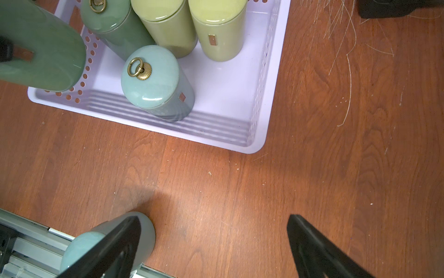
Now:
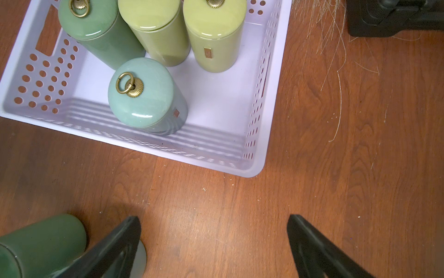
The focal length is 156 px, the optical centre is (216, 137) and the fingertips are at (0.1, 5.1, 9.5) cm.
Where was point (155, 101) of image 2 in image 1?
[162, 83]
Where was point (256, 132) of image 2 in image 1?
[257, 113]
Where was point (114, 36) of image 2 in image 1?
[128, 30]
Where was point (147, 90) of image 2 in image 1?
[154, 73]
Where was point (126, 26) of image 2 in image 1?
[138, 20]
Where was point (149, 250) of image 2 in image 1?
[158, 229]
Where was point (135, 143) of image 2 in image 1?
[146, 124]
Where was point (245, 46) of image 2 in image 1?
[251, 35]
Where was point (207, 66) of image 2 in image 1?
[212, 54]
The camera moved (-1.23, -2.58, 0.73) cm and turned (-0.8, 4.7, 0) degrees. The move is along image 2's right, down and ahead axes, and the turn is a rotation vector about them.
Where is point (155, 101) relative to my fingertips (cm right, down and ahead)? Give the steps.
In image 1: (162, 83)
Lens distortion: small
With the camera's turn undone = (162, 83) rotated by (0.8, -4.7, 0) degrees = (147, 79)
Disparity in y = 79 - 101 = -22 px
Pixels from centre = 79 - 137 = -58 px
Depth = (focal length * move down - pixels from centre * move ahead) / disparity = (156 * (-2.58) - (-58) * 0.73) / (-22) = (-402.48 - (-42.34)) / (-22) = -360.14 / (-22) = 16.4 cm
Right of the camera ~ -6.4 cm
Down from the camera ~ -3.5 cm
From the fingertips = (right, down, depth) - fingertips = (-6.4, -3.5, 16.4) - (0.1, 5.1, 9.5) = (-6.5, -8.6, 6.9) cm
Would closing now pinch that exact spot? no
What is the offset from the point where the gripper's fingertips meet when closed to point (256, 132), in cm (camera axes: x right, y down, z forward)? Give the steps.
In image 1: (257, 113)
Lens distortion: small, but non-square pixels can throw off triangulation
Estimated depth ~ 19.0 cm
Right of the camera = (x - centre x) * depth / focal length = (256 - 216) * 19.0 / 156 = 4.9 cm
Down from the camera = (y - centre y) * depth / focal length = (132 - 137) * 19.0 / 156 = -0.6 cm
From the fingertips = (right, down, depth) - fingertips = (4.9, -0.6, 19.0) - (0.1, 5.1, 9.5) = (4.8, -5.7, 9.5) cm
Would closing now pinch that exact spot? no
